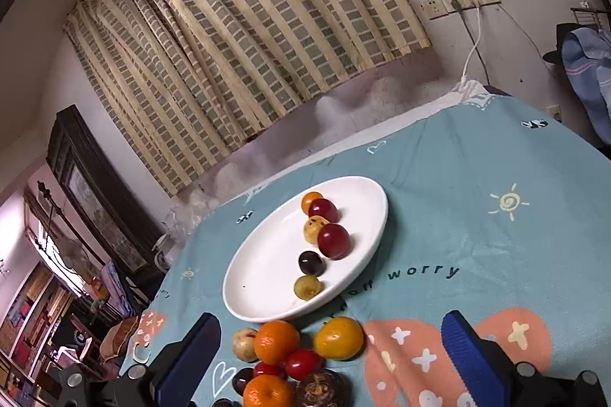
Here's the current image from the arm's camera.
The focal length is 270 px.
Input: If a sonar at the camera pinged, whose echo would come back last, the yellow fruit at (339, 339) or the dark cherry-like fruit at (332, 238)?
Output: the dark cherry-like fruit
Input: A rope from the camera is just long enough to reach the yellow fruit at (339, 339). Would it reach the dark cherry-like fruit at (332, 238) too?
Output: no
